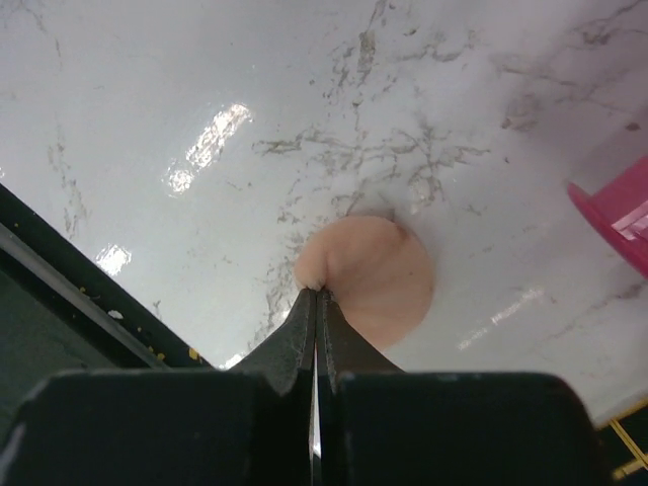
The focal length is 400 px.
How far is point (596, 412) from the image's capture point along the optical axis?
17.2cm

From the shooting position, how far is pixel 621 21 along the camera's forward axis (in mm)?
126

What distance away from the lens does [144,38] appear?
14.3 cm

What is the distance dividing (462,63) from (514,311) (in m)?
0.10

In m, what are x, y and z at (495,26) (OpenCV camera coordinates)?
(0.057, -0.072, 0.130)

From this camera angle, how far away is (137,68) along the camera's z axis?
0.482 ft

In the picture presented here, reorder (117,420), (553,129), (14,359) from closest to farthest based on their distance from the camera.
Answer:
(117,420)
(553,129)
(14,359)

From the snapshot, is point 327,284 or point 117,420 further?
point 327,284

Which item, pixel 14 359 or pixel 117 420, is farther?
pixel 14 359

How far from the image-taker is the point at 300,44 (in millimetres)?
138

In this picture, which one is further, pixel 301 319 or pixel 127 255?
pixel 127 255

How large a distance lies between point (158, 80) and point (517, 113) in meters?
0.13

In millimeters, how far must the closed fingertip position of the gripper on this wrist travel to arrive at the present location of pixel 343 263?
17

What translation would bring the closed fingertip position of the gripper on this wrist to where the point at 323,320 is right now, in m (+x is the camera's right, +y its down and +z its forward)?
(0.002, 0.001, -0.039)

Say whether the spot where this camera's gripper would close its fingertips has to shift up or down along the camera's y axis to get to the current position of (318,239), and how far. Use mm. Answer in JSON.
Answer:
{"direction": "up", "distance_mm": 22}

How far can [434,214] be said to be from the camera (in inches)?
5.99

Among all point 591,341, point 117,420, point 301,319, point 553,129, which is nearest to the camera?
point 117,420

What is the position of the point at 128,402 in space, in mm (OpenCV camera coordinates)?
(-16, 13, 33)

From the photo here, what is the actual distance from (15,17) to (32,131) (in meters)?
0.04

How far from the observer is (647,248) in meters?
0.07

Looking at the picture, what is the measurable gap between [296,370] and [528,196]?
115mm

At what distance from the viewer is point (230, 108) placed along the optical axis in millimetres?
148

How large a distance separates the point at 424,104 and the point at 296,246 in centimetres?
7.3

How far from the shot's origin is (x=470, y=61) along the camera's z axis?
0.13m

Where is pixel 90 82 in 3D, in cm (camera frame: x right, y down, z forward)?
(-8.9, -6.2, 15.0)

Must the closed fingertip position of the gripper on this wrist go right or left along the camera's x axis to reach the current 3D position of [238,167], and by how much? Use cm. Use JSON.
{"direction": "left", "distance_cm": 3.1}

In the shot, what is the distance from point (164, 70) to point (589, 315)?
0.628ft
